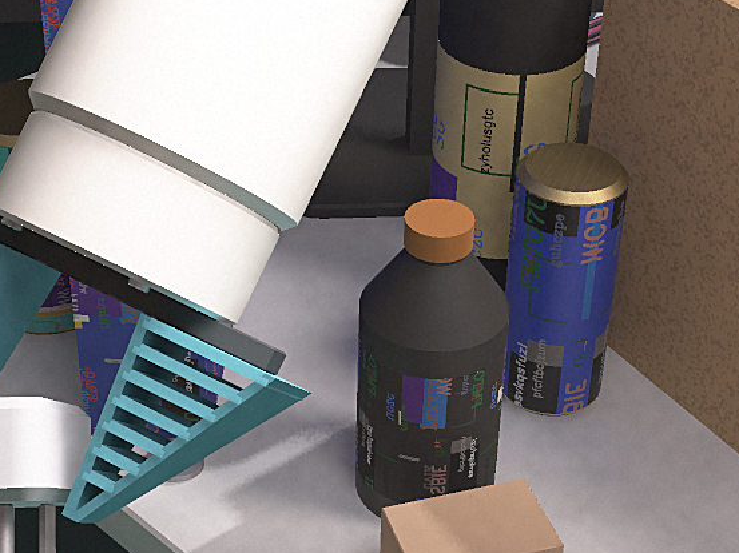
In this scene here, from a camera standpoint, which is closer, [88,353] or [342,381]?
[88,353]

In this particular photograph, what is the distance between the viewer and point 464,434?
0.728m

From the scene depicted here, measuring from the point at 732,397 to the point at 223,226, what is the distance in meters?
0.483

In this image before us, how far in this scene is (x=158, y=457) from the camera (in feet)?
1.213

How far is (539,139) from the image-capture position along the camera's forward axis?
830mm

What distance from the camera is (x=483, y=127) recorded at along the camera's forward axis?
82.7 cm

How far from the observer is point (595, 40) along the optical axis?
3.805ft

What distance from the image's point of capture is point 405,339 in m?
0.699

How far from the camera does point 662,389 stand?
84.6 centimetres

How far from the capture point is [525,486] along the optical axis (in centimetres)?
71.6

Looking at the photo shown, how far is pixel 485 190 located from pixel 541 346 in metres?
0.096

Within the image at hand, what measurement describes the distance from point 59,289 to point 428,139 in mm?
265

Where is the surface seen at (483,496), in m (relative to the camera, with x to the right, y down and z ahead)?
(0.049, 0.096, 0.711)

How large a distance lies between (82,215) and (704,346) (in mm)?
502

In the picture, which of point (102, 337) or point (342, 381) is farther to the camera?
point (342, 381)

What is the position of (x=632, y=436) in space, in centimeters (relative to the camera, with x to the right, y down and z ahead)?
(13.2, 8.0, 81.6)

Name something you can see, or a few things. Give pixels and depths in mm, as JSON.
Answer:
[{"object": "charger", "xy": [8, 465], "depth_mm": 368}, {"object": "can", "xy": [561, 275], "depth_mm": 772}, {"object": "bottle", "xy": [429, 365], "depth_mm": 701}]
